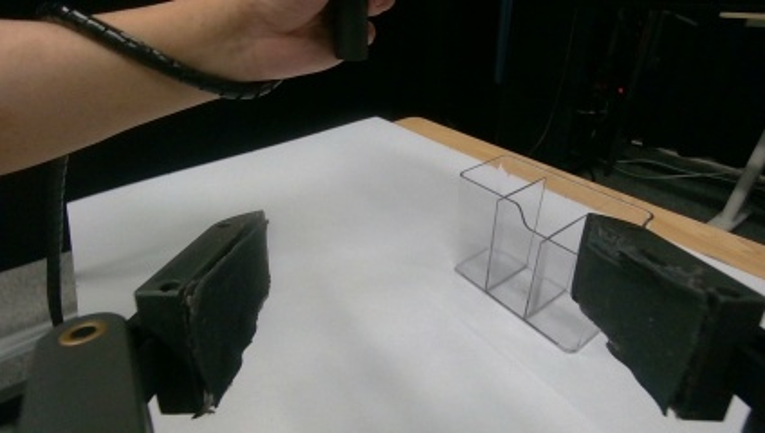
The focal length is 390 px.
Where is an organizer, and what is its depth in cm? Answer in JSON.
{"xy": [516, 233], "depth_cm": 28.9}
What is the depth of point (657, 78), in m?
1.80
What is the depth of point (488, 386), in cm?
27.1
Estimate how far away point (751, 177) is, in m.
1.33
